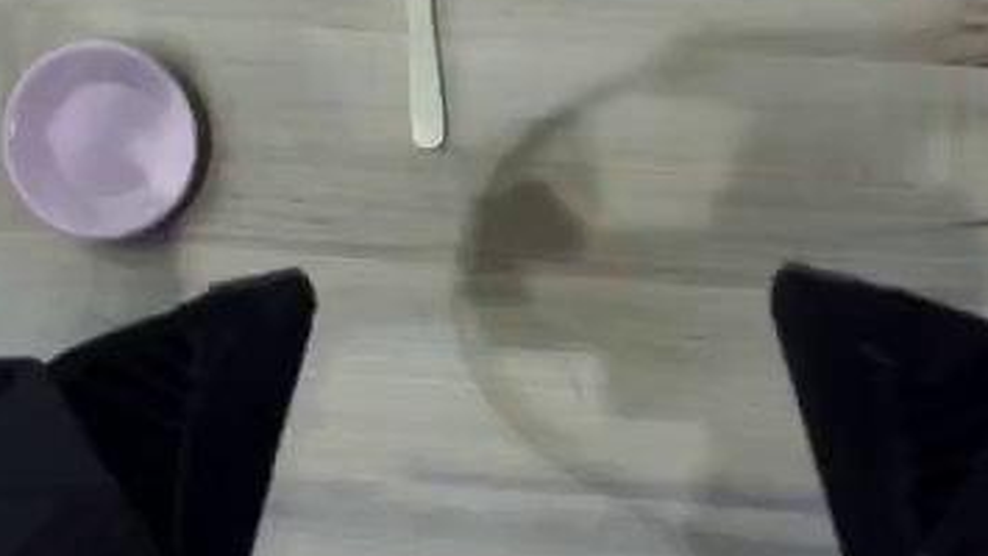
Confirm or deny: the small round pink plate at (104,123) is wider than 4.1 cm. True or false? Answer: True
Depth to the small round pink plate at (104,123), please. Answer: About 40.7 cm
